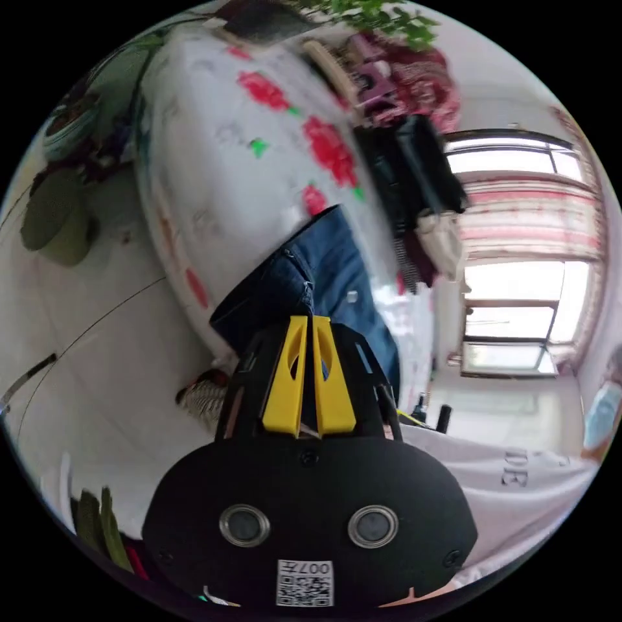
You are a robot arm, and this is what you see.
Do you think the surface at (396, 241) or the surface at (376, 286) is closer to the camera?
The surface at (376, 286).
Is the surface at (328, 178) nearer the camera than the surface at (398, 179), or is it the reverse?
The surface at (328, 178).
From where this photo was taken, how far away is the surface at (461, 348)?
Approx. 218.5 centimetres.
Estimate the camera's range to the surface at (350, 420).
Approx. 6.3 centimetres.
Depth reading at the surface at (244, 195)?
Approx. 17.3 centimetres.
